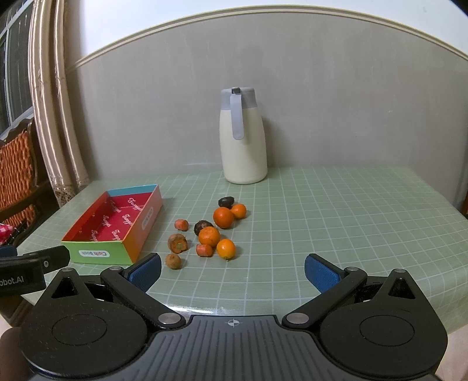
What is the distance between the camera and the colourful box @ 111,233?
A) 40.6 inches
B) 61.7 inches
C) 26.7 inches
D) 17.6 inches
D) 17.6 inches

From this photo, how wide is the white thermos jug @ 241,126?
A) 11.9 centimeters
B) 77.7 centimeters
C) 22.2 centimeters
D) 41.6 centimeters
A) 11.9 centimeters

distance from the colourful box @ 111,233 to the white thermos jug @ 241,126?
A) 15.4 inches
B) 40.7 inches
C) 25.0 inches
A) 15.4 inches

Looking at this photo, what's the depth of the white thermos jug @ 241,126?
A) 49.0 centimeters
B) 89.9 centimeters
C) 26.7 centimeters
A) 49.0 centimeters

